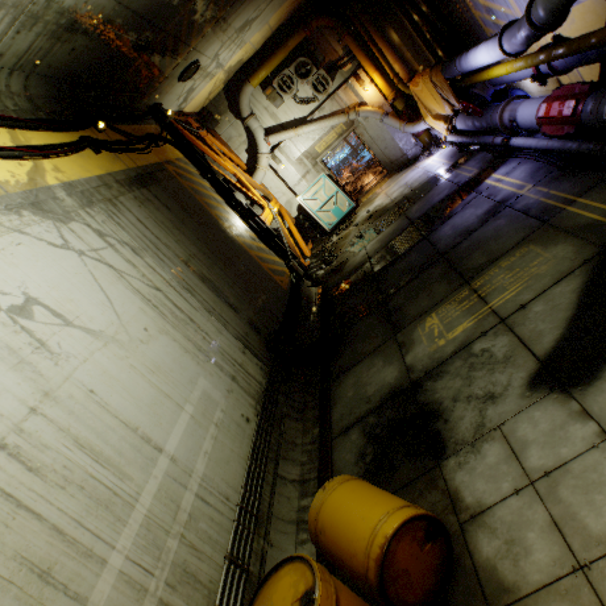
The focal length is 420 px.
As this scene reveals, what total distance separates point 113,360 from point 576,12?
9.44 metres

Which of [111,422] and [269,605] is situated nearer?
[269,605]

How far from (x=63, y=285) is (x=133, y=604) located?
3.38 m

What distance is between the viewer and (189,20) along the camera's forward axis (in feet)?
31.1

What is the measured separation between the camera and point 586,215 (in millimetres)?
5808

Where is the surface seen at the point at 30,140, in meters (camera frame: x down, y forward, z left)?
(-2.48, 6.46, 4.10)

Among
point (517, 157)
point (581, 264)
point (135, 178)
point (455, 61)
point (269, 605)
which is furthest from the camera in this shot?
point (455, 61)

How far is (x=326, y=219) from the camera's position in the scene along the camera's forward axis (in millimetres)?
17387

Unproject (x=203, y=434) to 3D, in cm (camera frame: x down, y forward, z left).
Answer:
(160, 536, 121)

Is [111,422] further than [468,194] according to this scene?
No

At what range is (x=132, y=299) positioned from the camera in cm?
594

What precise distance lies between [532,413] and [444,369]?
1558mm

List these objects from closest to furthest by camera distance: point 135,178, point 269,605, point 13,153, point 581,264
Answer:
1. point 269,605
2. point 581,264
3. point 13,153
4. point 135,178

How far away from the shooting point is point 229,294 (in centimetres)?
845

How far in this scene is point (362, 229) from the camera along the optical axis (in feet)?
46.9

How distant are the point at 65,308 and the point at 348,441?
401cm

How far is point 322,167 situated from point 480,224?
36.4 feet

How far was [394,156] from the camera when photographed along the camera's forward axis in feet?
56.6

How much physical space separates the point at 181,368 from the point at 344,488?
277cm

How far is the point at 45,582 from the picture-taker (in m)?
3.17

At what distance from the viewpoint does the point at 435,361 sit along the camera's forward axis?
5.93 metres

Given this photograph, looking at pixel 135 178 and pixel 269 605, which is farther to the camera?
pixel 135 178

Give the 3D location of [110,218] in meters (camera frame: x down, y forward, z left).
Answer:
(-1.38, 6.80, 3.06)
